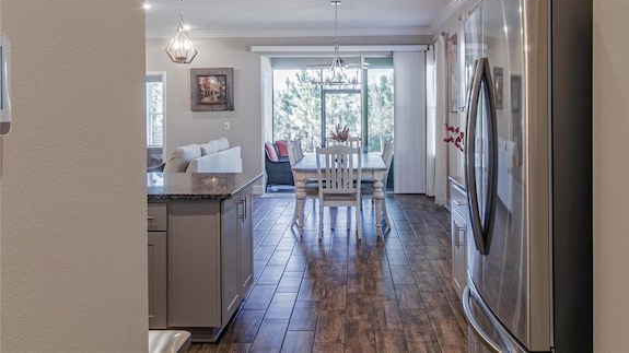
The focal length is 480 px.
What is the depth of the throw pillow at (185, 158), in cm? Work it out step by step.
Opposite edges: (167, 172), (196, 144)
Physical span ≈ 40.6 cm
Span in pixels = √((196 - 167)² + (172 - 144)²) = 40 px
Depth = focal length × physical span / span in pixels = 480 × 40.6 / 40 = 487.2 cm
